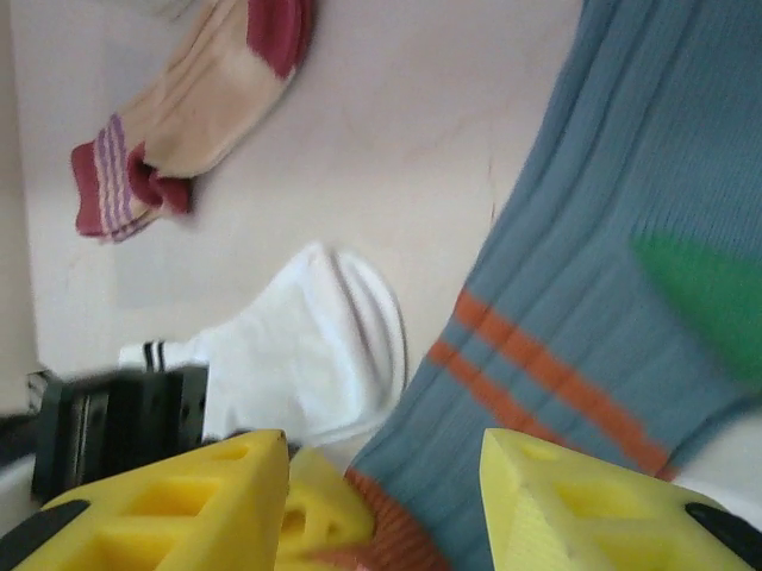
Q1. Which side edge of the image does the tan sock seen at x=203, y=119 manage to be nearer to than the grey sock seen at x=595, y=238, left or right?
A1. left

Q2. Making a collage where they overlap and the real depth order is kept, which of the grey sock seen at x=595, y=238 or the white sock seen at x=310, y=345 goes in front?
A2. the grey sock

Q3. In which direction, rightward or leftward from the camera, would a sideways sweep of the white sock seen at x=310, y=345 bring it into contact with the grey sock seen at x=595, y=238?
A3. rightward

Q4. Which side edge, left or right, could the tan sock seen at x=203, y=119 reach only after the longer sideways trip?
A4. right

Q5. Sweeping a ruler's edge top-to-bottom across the picture, which object does it meet first, the tan sock seen at x=203, y=119 or the white sock seen at x=310, y=345?
A5. the tan sock

